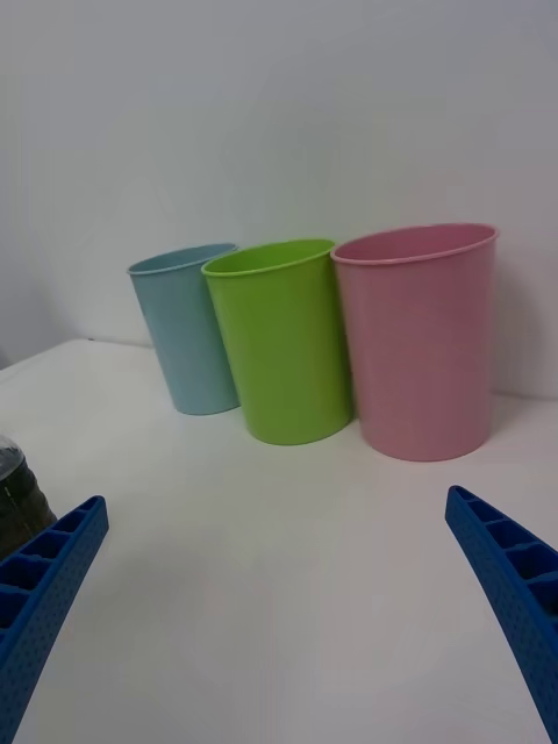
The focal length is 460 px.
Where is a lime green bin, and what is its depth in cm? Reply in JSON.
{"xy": [281, 327], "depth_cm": 49.4}
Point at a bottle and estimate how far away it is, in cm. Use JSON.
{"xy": [23, 509], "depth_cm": 40.3}
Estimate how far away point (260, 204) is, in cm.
67.3
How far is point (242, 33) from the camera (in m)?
0.578
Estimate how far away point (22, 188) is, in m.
1.031
